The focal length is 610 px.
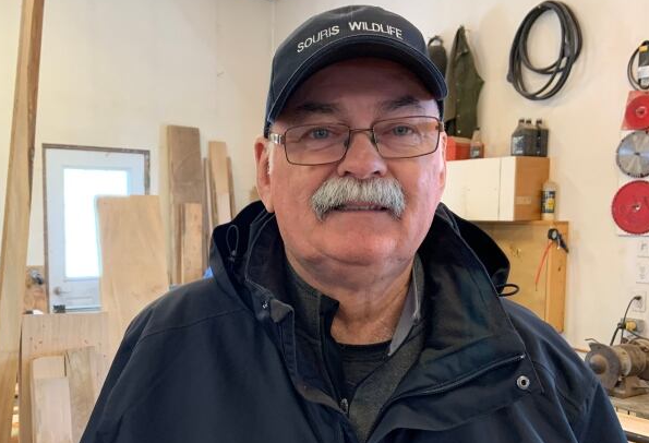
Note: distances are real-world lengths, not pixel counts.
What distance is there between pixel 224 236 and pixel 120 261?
1.28 meters

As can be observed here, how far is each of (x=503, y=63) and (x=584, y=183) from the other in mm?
989

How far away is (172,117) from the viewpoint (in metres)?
5.62

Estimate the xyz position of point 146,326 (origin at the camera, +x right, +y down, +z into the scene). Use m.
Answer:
(-0.31, 0.19, 1.07)

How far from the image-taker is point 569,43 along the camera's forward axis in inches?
143

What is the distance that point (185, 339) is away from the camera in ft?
3.40

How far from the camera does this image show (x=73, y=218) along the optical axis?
16.9 ft

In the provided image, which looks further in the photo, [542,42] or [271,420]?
[542,42]

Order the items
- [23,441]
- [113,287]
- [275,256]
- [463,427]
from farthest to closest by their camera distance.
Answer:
[113,287]
[23,441]
[275,256]
[463,427]

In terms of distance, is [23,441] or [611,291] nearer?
[23,441]

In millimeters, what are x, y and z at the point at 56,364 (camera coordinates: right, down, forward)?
(-773, 413, 1748)

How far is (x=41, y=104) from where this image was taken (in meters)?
5.00

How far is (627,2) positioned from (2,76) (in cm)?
441

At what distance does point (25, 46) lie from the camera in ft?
5.91

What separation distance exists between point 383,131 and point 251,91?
526 cm

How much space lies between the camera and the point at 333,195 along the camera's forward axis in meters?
1.00

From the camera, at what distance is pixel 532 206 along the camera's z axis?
3.78m

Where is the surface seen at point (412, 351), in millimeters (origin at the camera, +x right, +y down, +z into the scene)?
(152, 224, 1058)

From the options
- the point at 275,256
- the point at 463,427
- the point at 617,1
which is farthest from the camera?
the point at 617,1

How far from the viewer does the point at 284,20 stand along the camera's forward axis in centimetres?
614

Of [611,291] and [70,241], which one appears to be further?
[70,241]

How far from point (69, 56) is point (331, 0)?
7.62 feet

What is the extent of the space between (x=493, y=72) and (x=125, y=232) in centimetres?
282
